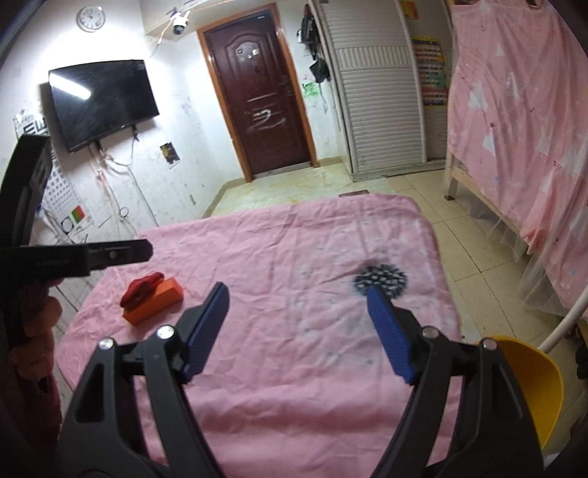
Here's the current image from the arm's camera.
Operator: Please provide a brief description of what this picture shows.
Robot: A black gripper with two blue-padded fingers faces a pink cloth-covered surface in a tiled room with a wall-mounted screen, a dark door and pink hanging fabric.
Operator: Can you tell me whether the surface at 276,45 or the orange box located at 154,301 is closer to the camera? Answer in JSON.
Robot: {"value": "orange box located at 154,301"}
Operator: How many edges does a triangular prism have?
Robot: A triangular prism has nine edges.
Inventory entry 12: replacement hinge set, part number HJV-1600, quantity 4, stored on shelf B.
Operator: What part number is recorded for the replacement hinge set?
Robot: HJV-1600
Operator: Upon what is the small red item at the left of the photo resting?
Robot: An orange box-like object
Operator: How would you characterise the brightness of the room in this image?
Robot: Brightly lit
